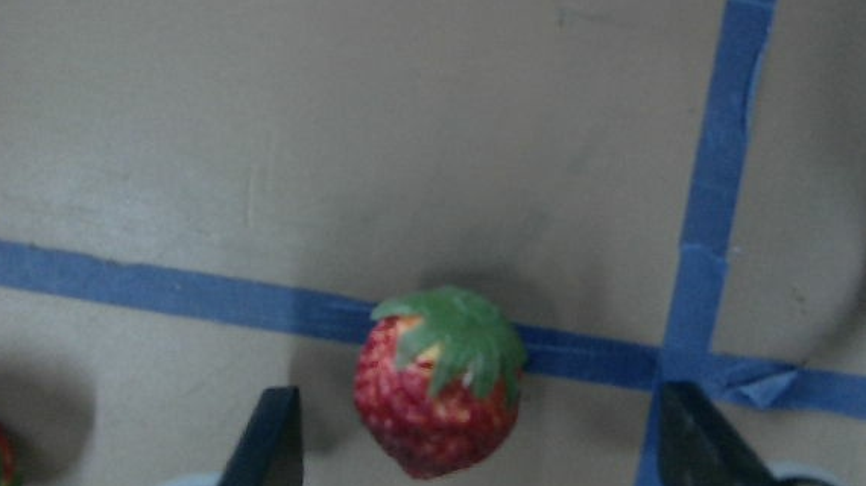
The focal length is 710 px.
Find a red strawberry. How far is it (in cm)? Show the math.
Pixel: (442, 359)
Opposite edges: (424, 477), (453, 288)
Span in pixels = √((453 - 424)² + (477 - 288)²) = 191 px
Real span ≈ 3.4 cm
Distance = focal length × real span / span in pixels = 710 × 3.4 / 191 = 12.6 cm
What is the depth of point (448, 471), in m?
0.126
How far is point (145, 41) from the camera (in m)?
0.143
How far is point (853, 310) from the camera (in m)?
0.147
